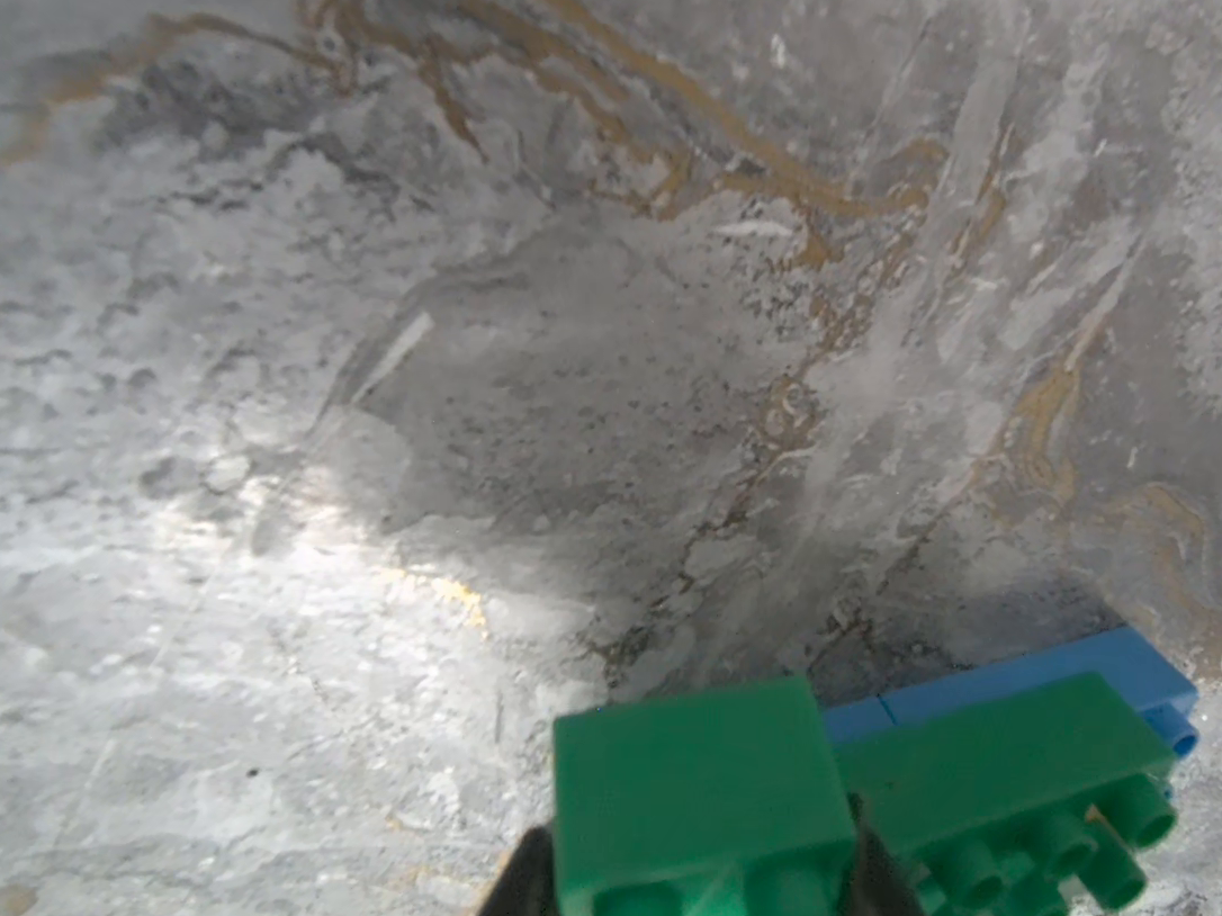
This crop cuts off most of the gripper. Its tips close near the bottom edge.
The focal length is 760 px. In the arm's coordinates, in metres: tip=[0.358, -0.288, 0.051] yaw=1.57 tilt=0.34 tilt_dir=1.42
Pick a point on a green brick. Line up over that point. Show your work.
Green brick: at (701, 835)
Where the gripper would land: (706, 874)
Error right in the image ≈ -0.001 m
Error up in the image ≈ 0.012 m
Image right, in the arm's axes = (cos(yaw), sin(yaw)) = (cos(1.57), sin(1.57)) = (0.001, 1.000)
Image up, in the arm's axes = (-sin(yaw), cos(yaw)) = (-1.000, 0.001)
Move = error right × image right + error up × image up = -0.001 × (0.001, 1.000) + 0.012 × (-1.000, 0.001) = (-0.012, -0.001) m
Goal = tip + move = (0.358, -0.288) + (-0.012, -0.001) = (0.346, -0.289) m
Distance to move = √((-0.012)² + (-0.001)²) = 0.012 m
Lined up already (within 0.02 m)? 0.012 < 0.02, so yes
